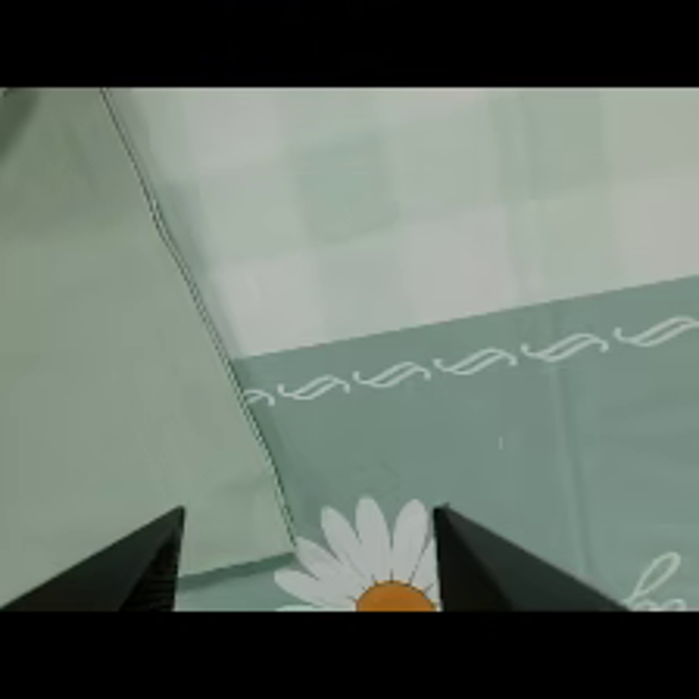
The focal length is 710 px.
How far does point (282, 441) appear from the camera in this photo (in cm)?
33.0

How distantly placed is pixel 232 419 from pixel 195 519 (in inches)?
2.24

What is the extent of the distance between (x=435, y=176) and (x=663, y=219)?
8.7cm

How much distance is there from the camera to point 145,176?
310 millimetres

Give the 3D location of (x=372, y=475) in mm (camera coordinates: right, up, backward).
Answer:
(32, -39, -324)

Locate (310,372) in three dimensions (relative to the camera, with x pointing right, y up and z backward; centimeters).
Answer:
(0.3, 0.7, -31.8)

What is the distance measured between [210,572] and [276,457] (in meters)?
0.073

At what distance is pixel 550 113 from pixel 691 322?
9.7 centimetres

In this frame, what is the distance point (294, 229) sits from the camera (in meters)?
0.302

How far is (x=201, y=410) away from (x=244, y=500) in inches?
1.91

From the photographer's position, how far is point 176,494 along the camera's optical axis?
0.350 meters

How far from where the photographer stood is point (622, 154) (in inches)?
10.52

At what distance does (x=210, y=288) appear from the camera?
31.8cm

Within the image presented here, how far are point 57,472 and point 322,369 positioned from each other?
0.150 m

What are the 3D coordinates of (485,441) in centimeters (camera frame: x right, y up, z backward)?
(7.8, -2.2, -30.8)

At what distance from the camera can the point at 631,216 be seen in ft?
0.894

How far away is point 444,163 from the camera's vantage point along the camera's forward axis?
11.08 inches

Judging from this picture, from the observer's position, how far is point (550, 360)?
0.962ft
